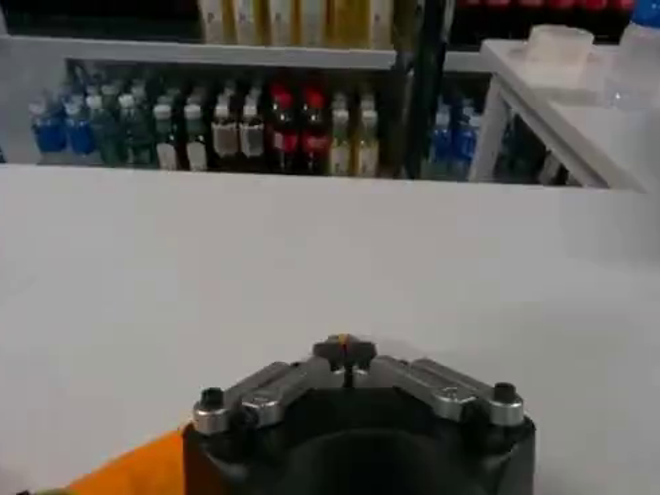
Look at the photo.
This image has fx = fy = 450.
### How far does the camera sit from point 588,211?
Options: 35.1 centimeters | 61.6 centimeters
35.1 centimeters

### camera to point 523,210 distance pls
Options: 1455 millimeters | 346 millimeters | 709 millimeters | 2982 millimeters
346 millimeters

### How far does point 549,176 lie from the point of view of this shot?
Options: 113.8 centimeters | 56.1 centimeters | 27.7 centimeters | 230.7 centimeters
113.8 centimeters

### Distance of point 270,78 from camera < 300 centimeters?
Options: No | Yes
Yes

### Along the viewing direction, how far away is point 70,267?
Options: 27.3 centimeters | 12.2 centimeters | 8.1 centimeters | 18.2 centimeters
27.3 centimeters

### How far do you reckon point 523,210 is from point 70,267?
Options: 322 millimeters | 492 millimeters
322 millimeters

